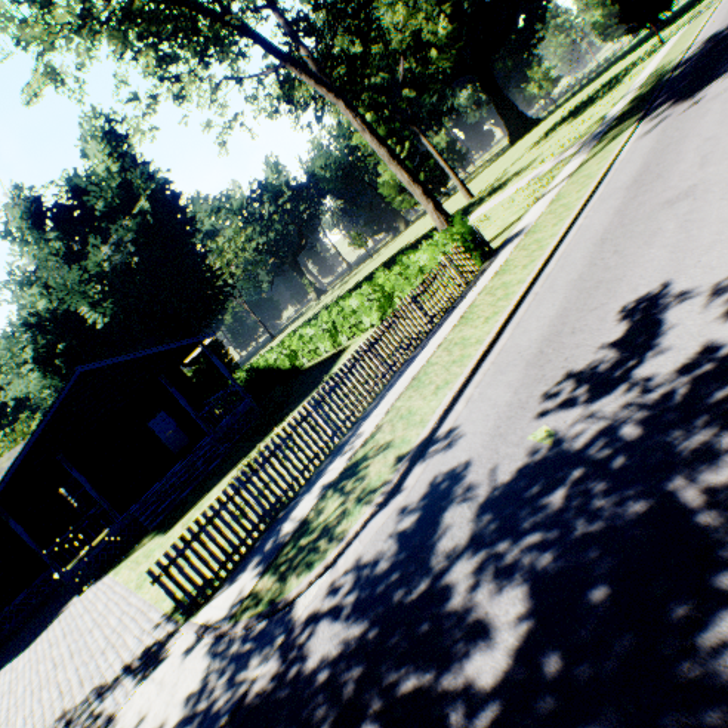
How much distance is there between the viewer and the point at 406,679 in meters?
4.61

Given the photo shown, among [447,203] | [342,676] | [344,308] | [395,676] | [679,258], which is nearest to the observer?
[395,676]

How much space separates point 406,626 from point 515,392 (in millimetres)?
4085

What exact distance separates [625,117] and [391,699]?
2594cm

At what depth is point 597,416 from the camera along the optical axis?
604 cm

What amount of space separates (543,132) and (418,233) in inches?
653

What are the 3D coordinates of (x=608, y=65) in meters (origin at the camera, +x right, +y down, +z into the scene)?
(37.72, -46.53, 75.47)

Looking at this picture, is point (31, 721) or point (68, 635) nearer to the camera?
point (31, 721)

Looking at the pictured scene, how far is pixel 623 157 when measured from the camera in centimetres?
1661

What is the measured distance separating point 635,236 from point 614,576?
317 inches

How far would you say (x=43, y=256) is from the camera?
111ft

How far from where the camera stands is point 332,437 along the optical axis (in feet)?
37.9

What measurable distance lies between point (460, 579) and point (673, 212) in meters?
8.52

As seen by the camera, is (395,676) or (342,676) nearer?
(395,676)

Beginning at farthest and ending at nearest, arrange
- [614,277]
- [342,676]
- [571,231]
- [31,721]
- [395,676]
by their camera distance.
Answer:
[571,231] > [31,721] > [614,277] > [342,676] > [395,676]

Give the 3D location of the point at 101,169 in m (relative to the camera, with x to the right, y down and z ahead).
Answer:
(-18.87, -13.98, 31.82)

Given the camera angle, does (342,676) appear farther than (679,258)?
No

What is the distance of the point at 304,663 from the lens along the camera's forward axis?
18.8ft

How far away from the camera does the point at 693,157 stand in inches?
460

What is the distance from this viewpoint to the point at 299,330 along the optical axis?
24.8 meters

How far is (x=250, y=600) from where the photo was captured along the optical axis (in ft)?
25.3

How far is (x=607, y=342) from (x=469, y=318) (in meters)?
5.39

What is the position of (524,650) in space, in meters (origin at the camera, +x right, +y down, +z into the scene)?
(1.29, 2.33, 4.11)
